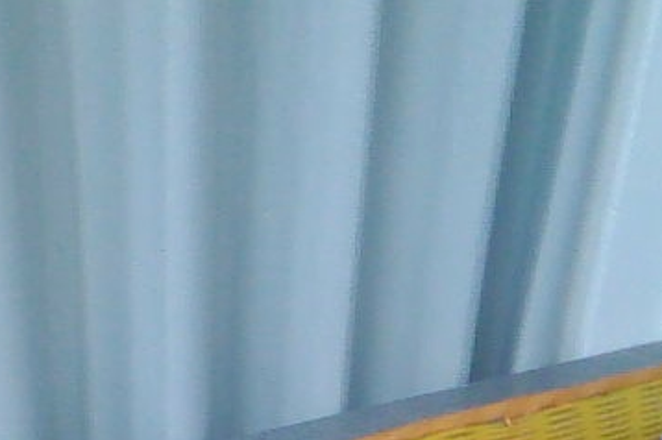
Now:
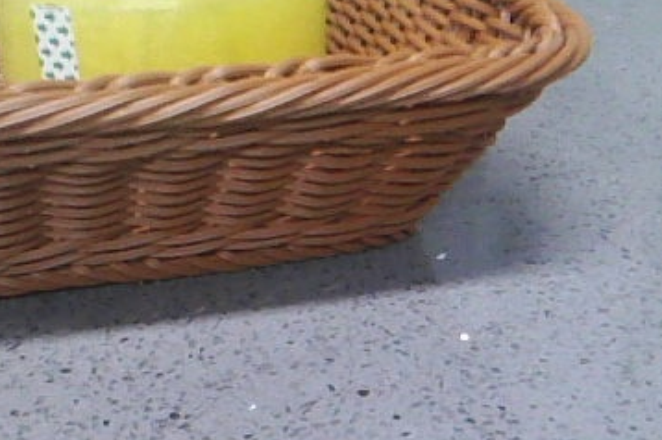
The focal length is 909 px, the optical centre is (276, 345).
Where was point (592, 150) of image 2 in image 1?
out of view
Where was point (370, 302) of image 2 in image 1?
out of view
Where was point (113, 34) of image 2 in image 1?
out of view
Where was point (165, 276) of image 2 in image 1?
out of view
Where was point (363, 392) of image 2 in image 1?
out of view
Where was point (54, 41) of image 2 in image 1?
out of view
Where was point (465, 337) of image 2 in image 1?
out of view
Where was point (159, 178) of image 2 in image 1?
out of view
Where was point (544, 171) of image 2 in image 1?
out of view
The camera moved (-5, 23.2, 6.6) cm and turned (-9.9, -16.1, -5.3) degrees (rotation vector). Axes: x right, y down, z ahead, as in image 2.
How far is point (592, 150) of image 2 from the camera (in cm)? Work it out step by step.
Match in image 1: out of view, so can't triangulate
Estimated depth ≈ 33.1 cm
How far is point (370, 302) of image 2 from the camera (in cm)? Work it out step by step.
Match in image 1: out of view, so can't triangulate
Estimated depth ≈ 24.9 cm
